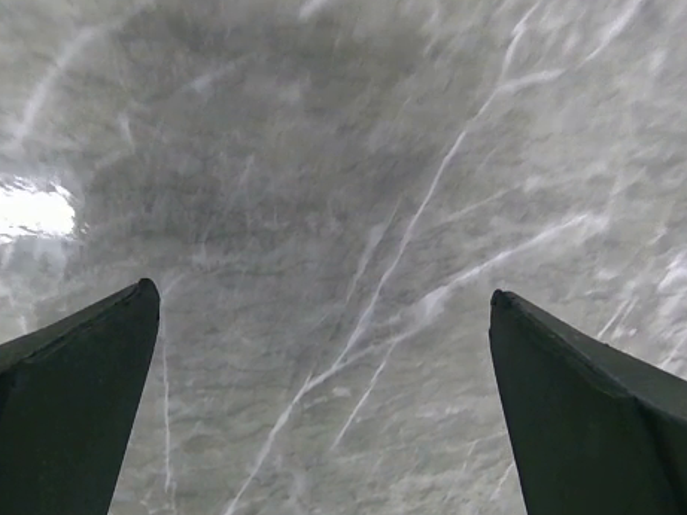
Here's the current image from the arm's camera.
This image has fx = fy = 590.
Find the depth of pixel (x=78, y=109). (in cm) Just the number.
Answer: 18.5
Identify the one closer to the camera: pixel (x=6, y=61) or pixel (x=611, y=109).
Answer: pixel (x=6, y=61)
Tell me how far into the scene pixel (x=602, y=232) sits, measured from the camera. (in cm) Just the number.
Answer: 27.0
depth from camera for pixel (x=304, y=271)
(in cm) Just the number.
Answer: 23.2
